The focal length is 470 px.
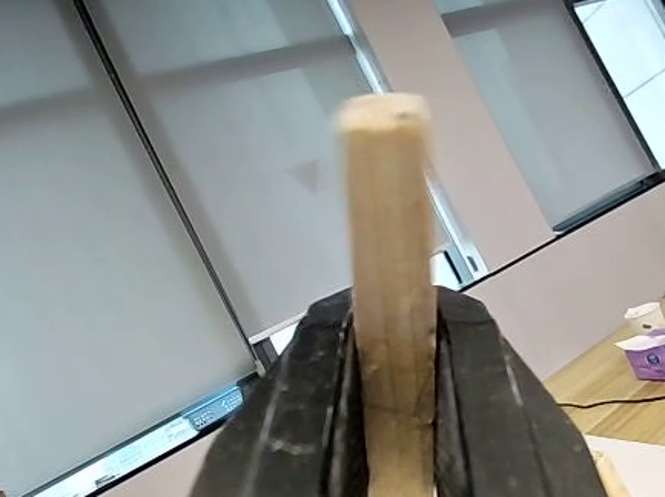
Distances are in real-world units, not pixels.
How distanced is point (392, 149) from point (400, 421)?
0.045 metres

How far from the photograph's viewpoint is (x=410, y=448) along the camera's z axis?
79 mm

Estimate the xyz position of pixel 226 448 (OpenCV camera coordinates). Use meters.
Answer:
(-0.014, 0.026, 0.062)

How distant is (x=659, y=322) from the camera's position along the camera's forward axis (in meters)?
0.904

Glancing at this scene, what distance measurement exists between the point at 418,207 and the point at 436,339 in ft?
0.073

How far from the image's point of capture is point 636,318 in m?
0.934

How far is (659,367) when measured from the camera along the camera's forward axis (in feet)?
2.493

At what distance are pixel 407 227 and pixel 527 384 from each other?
2.9 cm

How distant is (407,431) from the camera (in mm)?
78

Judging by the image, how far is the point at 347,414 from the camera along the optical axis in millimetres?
63

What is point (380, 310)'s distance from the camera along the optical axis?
7.3cm

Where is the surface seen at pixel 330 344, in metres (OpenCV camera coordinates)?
(0.000, 0.015, 0.074)

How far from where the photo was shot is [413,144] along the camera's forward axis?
6.8 cm

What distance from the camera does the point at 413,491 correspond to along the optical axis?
0.268 ft

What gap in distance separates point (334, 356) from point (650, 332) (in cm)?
100.2

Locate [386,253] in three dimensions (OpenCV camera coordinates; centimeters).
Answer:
(0.8, 0.1, 7.1)
